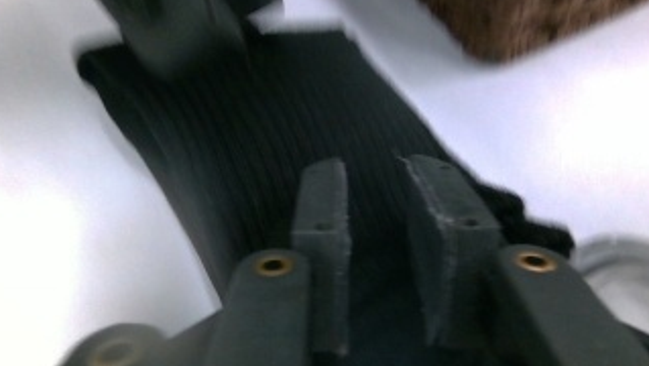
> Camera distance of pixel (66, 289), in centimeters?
12.7 centimeters
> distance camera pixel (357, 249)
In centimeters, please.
10.0 centimeters
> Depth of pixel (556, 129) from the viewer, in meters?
0.152 meters
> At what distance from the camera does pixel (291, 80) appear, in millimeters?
138 millimeters
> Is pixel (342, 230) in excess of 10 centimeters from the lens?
No
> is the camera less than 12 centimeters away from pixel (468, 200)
Yes
